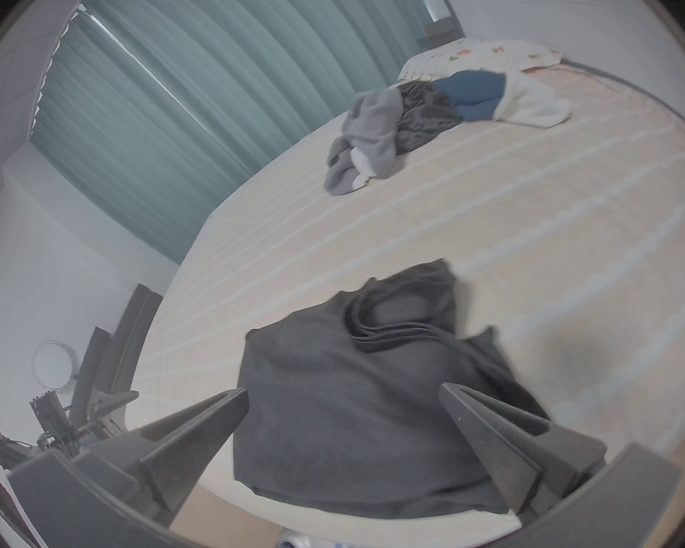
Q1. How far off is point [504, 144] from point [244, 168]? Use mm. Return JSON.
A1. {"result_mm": 1720}

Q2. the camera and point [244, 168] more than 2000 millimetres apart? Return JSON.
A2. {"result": false}

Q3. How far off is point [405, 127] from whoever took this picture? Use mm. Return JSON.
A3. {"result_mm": 362}

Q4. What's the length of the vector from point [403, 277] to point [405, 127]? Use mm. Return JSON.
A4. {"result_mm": 337}

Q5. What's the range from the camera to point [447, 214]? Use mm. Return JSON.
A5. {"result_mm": 241}

